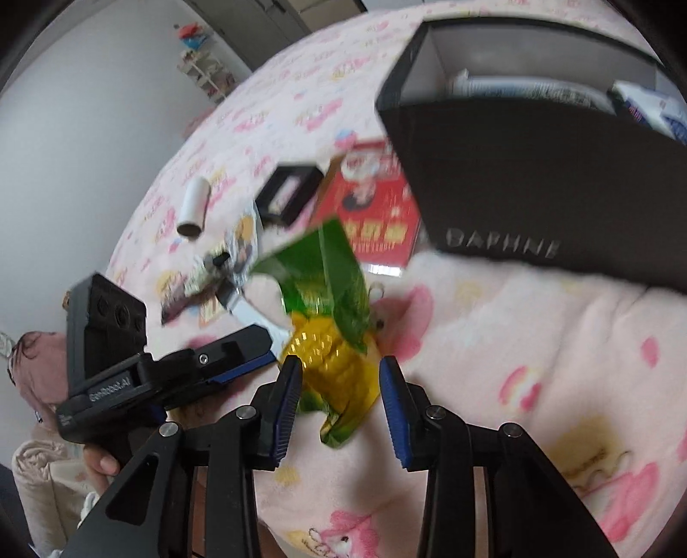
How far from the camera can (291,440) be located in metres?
0.156

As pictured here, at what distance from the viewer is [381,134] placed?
0.232 m

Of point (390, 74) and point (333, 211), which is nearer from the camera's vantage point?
point (390, 74)

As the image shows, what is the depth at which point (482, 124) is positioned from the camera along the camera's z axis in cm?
7.2

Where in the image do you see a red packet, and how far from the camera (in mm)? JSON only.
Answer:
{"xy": [369, 206], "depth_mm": 198}

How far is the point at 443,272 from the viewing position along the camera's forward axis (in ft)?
0.506

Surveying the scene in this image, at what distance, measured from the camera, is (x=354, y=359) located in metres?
0.138

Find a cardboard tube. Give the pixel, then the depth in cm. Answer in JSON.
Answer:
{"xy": [193, 206], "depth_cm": 34.1}

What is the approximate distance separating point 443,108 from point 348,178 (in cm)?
15.7

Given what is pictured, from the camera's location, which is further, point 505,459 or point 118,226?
point 118,226

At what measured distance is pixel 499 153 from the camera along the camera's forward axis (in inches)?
3.17

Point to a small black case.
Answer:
(288,192)

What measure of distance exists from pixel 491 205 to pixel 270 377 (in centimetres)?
17.9

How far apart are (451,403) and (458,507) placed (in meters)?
0.082

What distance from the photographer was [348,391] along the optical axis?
0.137 metres

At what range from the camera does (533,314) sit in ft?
0.378

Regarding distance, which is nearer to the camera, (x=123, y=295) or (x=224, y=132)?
(x=123, y=295)

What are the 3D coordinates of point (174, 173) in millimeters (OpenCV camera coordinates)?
(-469, -342, 591)

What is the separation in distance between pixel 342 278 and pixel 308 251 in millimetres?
24

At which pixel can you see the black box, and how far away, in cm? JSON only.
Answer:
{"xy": [537, 180], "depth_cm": 8.1}

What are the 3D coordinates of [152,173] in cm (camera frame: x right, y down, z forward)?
(-152.5, -98.4, 159.6)
